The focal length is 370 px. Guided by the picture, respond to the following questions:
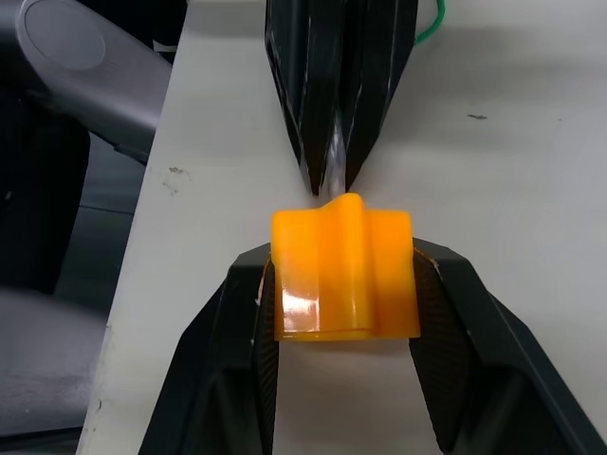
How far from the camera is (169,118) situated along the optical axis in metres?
0.119

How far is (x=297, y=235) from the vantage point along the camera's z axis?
8.3 centimetres

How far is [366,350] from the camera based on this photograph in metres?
0.093

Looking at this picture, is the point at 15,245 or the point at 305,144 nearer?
the point at 305,144

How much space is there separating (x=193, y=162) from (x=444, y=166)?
77 millimetres

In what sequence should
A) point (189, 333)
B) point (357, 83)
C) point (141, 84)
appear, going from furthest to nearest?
point (141, 84) → point (357, 83) → point (189, 333)

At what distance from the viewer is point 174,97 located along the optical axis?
122 mm

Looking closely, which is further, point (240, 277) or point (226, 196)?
point (226, 196)

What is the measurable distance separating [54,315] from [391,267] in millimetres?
254

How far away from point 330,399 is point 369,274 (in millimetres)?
34

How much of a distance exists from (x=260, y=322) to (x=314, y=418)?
3.8 centimetres

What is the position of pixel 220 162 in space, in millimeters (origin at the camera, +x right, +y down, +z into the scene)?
(-25, -19, 113)

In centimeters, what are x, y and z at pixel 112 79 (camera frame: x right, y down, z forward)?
(-14.8, -11.4, 28.4)

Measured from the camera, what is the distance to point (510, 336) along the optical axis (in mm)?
60

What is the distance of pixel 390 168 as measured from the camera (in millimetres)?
111

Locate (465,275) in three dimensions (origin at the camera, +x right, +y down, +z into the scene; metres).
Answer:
(0.032, 0.010, 0.071)

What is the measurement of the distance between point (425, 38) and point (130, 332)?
0.134m

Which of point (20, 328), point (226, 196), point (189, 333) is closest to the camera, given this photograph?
point (189, 333)

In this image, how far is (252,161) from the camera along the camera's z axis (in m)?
0.113

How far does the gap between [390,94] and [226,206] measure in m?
0.054

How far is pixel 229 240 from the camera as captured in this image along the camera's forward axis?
0.105 meters

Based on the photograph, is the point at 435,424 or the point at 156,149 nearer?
the point at 435,424

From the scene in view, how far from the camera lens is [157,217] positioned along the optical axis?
4.21 inches
